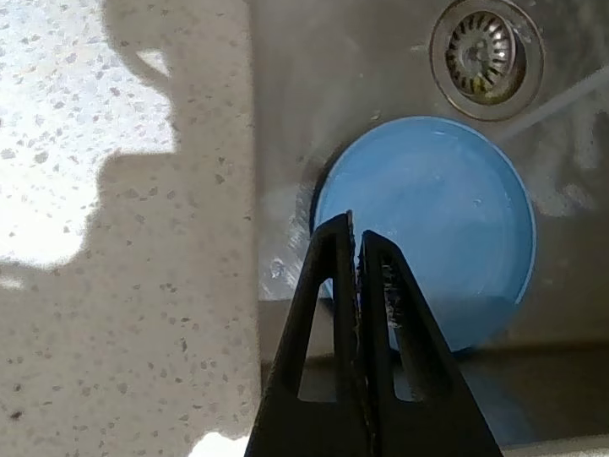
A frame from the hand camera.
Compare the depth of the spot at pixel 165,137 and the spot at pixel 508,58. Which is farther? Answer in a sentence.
Of the spot at pixel 165,137 and the spot at pixel 508,58, the one farther from the camera is the spot at pixel 508,58.
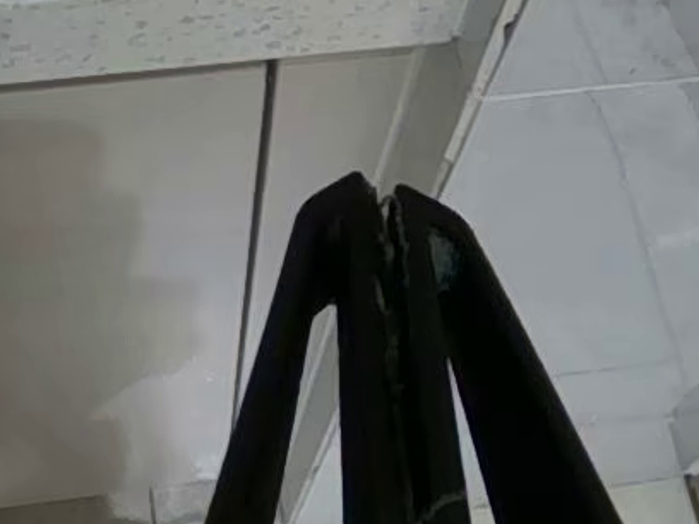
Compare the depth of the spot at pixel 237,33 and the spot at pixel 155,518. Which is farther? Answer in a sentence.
Of the spot at pixel 237,33 and the spot at pixel 155,518, the one farther from the camera is the spot at pixel 155,518.
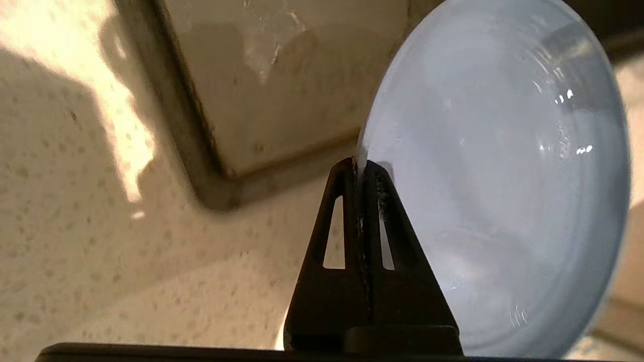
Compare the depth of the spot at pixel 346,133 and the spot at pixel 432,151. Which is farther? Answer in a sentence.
Of the spot at pixel 346,133 and the spot at pixel 432,151, the one farther from the camera is the spot at pixel 346,133.
